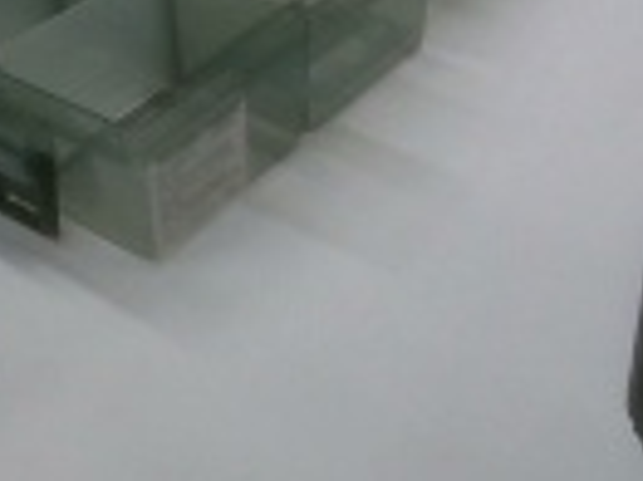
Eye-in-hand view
the surface at 350,31 z-depth: 11.0 inches
box (x, y): 85,7
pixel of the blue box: Not in frame
